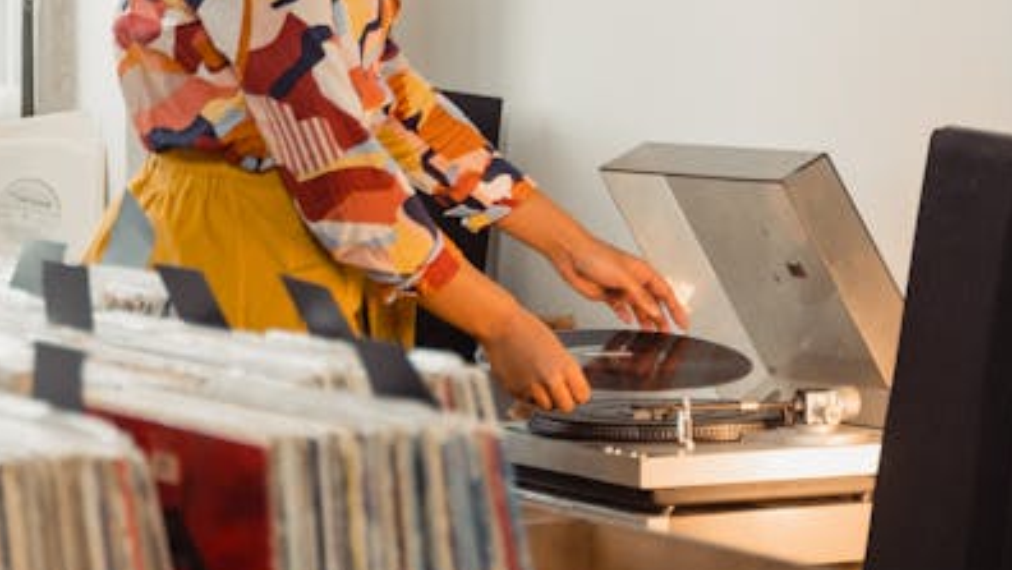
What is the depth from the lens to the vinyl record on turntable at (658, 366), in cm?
421.1
